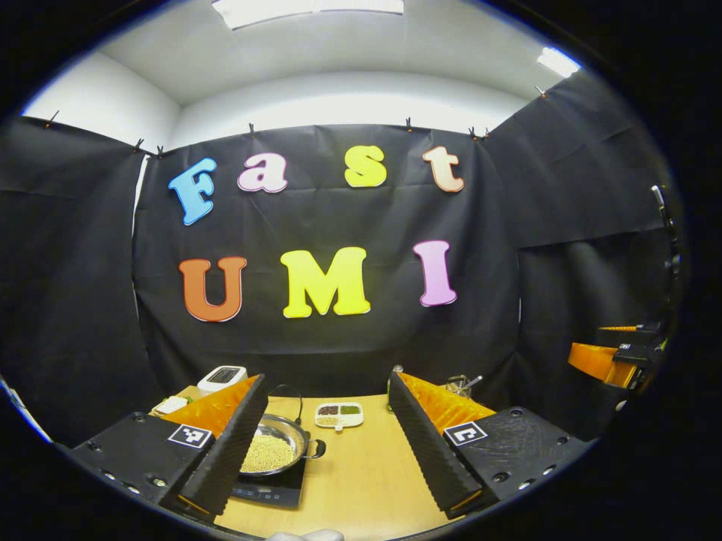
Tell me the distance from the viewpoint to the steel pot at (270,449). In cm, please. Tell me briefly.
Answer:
Close to 39.3 centimeters.
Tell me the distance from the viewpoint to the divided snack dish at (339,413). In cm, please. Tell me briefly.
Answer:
Close to 64.8 centimeters.
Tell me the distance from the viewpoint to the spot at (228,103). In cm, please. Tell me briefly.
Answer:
Close to 92.6 centimeters.
